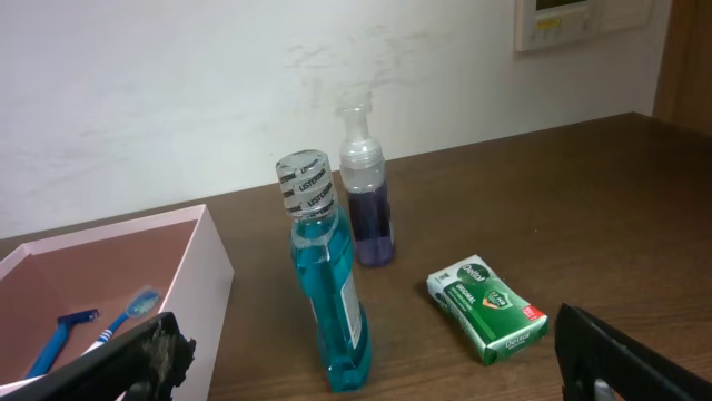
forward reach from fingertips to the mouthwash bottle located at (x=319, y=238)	112 millimetres.
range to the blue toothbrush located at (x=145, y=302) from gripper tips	379 millimetres.
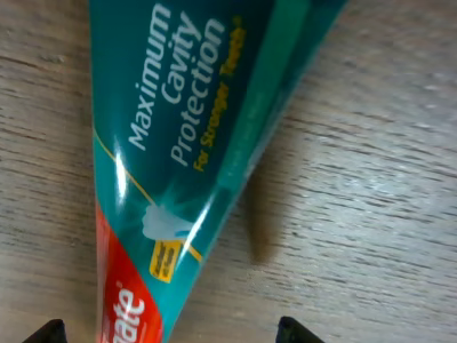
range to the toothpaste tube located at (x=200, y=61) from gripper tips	71 millimetres.
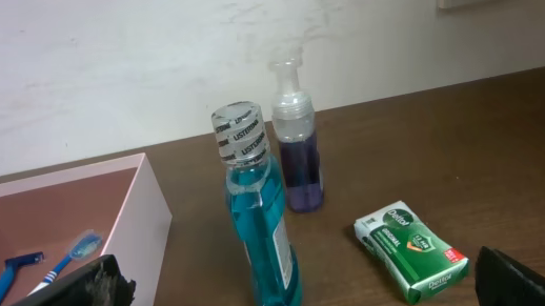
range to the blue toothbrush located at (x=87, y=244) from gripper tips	380 millimetres.
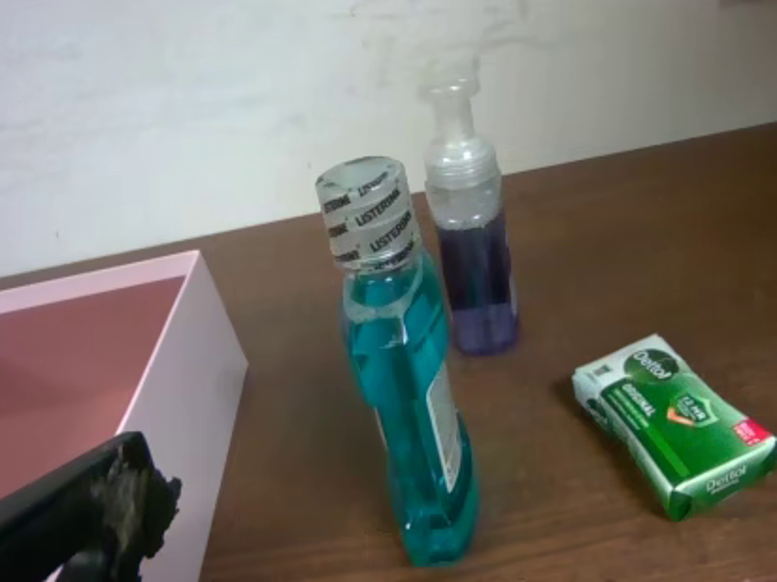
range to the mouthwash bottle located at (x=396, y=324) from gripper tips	119 millimetres.
